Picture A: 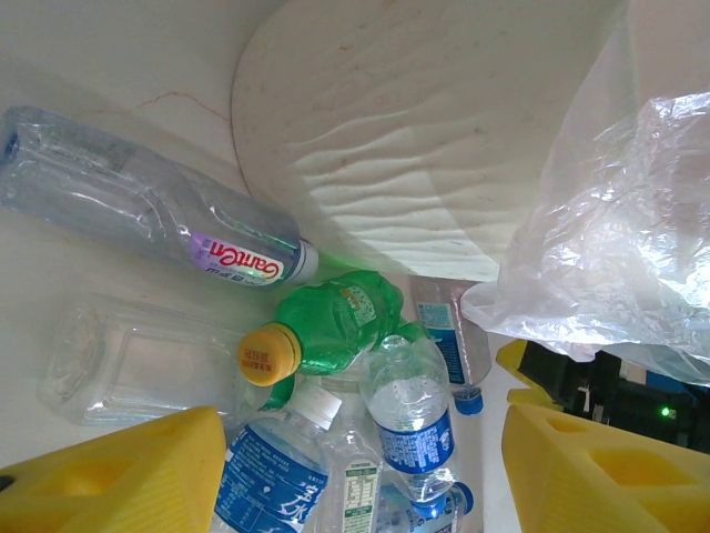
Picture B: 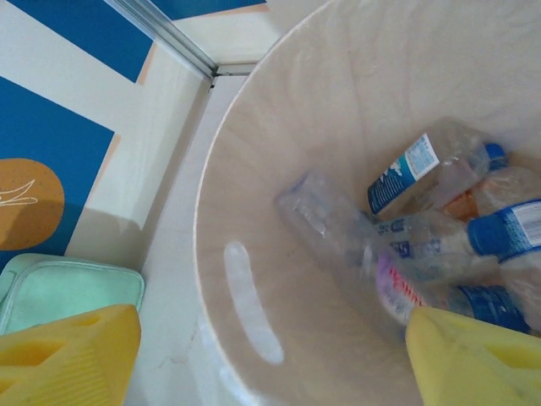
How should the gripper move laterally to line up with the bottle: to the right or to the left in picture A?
left
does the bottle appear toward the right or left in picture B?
right
